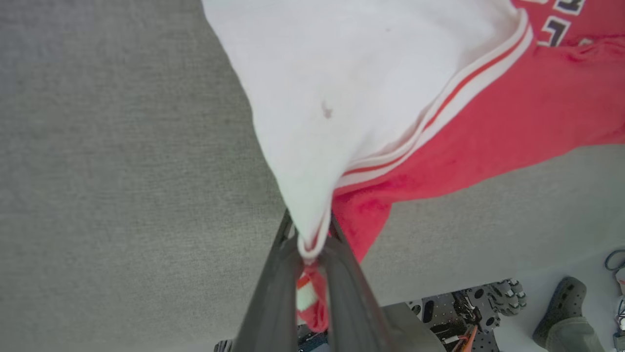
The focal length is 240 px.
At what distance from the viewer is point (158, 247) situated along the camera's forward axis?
0.14 m

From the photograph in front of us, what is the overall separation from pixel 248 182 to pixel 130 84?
7.3 cm

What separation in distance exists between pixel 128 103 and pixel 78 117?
0.084 feet

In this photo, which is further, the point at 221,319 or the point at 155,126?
the point at 221,319

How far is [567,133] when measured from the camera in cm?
16.2

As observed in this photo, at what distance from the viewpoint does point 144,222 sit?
0.13 meters

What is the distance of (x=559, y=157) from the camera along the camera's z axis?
168 millimetres

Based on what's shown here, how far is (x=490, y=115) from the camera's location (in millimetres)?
143

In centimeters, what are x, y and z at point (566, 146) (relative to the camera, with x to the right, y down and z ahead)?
(18.6, -1.5, 16.6)

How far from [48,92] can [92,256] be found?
91 mm

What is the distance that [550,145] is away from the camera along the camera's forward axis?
16.1cm

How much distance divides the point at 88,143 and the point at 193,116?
0.05 m

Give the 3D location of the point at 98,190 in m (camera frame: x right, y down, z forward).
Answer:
(-0.112, 0.012, 0.122)

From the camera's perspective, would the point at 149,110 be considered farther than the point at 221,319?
No

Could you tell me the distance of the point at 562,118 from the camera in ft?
0.52

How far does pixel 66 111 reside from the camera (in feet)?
0.36

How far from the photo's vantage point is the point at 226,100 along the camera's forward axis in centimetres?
12.0

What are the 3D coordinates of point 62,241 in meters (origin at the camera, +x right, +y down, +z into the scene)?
(-0.140, 0.042, 0.127)

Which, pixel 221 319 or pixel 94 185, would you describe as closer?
pixel 94 185

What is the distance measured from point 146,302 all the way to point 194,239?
6.0 cm

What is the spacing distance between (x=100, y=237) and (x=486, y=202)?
248 mm
